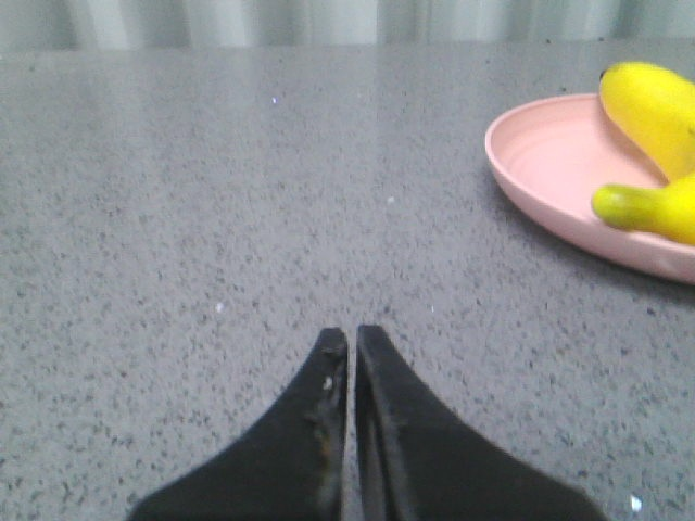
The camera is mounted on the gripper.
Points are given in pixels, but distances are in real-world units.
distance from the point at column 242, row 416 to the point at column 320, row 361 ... 3.8 in
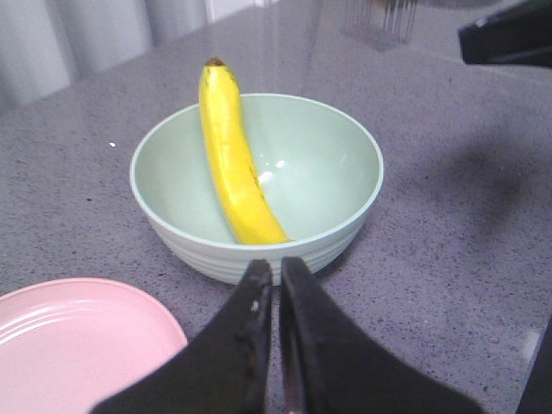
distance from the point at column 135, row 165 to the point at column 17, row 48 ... 15.1 in
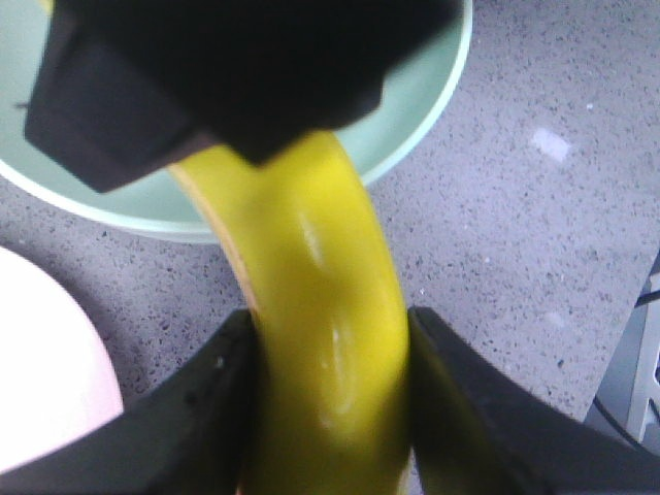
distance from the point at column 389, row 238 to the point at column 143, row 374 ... 5.2 in
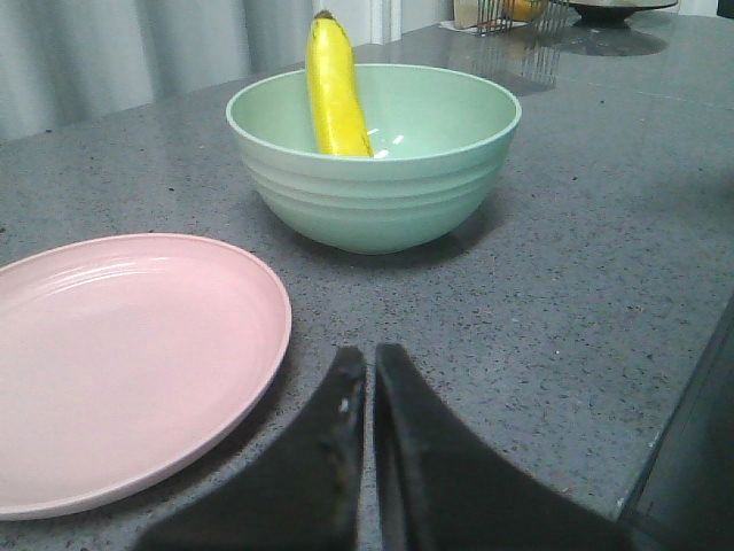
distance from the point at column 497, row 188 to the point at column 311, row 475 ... 17.7 in
